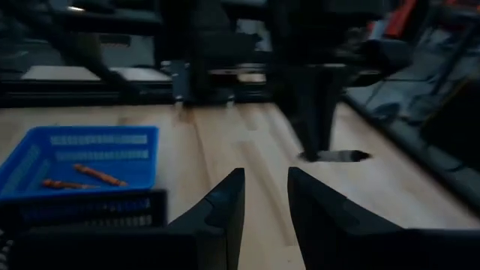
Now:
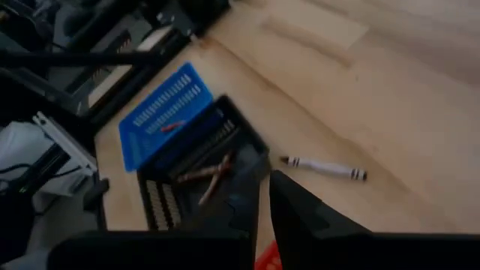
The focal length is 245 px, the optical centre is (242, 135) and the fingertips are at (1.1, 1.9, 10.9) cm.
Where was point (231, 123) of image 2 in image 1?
[150, 219]
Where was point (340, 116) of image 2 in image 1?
out of view
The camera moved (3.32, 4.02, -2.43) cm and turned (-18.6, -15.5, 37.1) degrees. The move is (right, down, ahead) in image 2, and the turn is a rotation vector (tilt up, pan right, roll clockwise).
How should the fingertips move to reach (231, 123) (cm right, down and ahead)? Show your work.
Match in image 1: (150, 219)
Lens distortion: small
With the camera's turn undone = (150, 219) rotated by (18.6, 15.5, -37.1) degrees = (258, 154)
Shift in y = 154 - 123 = 31 px
Pixels from centre = 154 - 135 = 19 px
Depth = (focal length × move down - pixels from centre × move ahead) / shift = (245 × 4.02 - 19 × (-2.43)) / 31 = (984.9 - (-46.17)) / 31 = 1031.07 / 31 = 33.3 cm
Right of the camera = (x - centre x) × depth / focal length = (231 - 242) × 33.3 / 245 = -1.5 cm
Down from the camera = (y - centre y) × depth / focal length = (123 - 135) × 33.3 / 245 = -1.6 cm
From the fingertips = (right, down, depth) - fingertips = (-1.5, -1.6, 33.3) - (1.1, 1.9, 10.9) = (-2.6, -3.5, 22.4) cm
Between the fingers? no
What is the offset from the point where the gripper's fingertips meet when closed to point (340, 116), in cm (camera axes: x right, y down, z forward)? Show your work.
Match in image 1: out of view, so can't triangulate
Depth ≈ 27.0 cm
Right of the camera = (x - centre x) × depth / focal length = (340 - 242) × 27.0 / 245 = 10.8 cm
Down from the camera = (y - centre y) × depth / focal length = (116 - 135) × 27.0 / 245 = -2.1 cm
From the fingertips = (right, down, depth) - fingertips = (10.8, -2.1, 27.0) - (1.1, 1.9, 10.9) = (9.7, -4.0, 16.1) cm
Between the fingers? no
